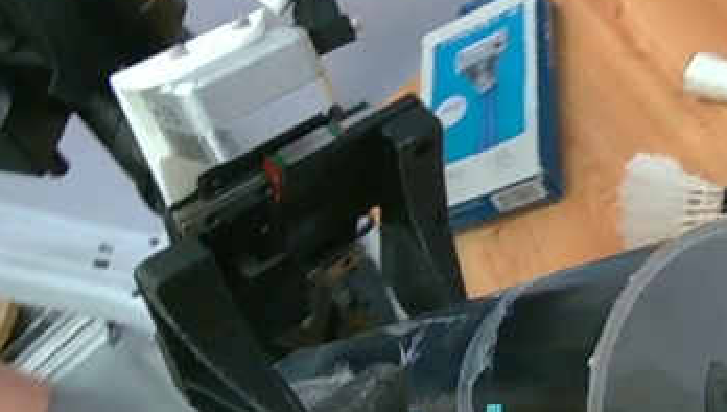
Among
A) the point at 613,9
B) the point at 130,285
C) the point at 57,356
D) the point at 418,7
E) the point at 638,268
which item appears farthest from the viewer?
the point at 57,356

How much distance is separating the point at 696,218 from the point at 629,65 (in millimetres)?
178

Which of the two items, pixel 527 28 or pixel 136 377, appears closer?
pixel 527 28

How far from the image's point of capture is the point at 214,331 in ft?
1.003

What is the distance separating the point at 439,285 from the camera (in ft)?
1.140

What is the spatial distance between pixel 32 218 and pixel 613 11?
0.431m

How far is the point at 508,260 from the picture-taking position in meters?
0.637

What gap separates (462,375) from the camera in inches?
6.98

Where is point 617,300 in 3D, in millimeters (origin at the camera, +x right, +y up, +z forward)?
(41, -15, 142)

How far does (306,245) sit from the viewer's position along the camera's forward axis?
344mm

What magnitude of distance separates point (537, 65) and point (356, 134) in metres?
0.388

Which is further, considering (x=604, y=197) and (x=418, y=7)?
(x=418, y=7)

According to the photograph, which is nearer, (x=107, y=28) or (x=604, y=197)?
(x=107, y=28)

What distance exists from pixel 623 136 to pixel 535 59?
9.8 cm

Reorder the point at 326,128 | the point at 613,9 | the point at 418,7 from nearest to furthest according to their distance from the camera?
the point at 326,128
the point at 613,9
the point at 418,7

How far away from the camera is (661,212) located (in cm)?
51.2

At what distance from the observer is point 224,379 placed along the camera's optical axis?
314mm

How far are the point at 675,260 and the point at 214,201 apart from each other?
19.2 centimetres

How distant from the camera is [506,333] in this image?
168mm

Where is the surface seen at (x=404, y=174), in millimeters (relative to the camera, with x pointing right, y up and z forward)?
(16, 11, 323)

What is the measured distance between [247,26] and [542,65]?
0.440 metres

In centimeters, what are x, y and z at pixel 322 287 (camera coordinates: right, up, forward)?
(-1.5, -3.3, 37.2)

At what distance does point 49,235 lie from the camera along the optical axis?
1.915 feet
